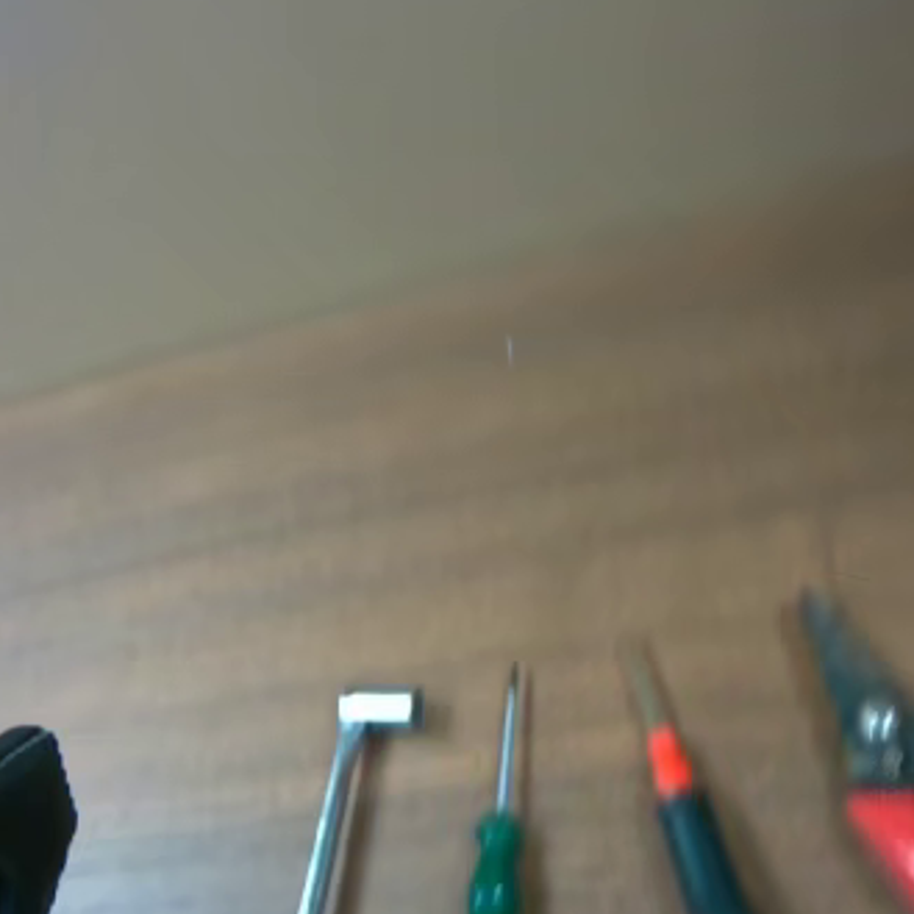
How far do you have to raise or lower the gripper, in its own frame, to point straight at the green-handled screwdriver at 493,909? 6.4 inches down
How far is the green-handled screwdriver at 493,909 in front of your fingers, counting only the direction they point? roughly 4.4 inches
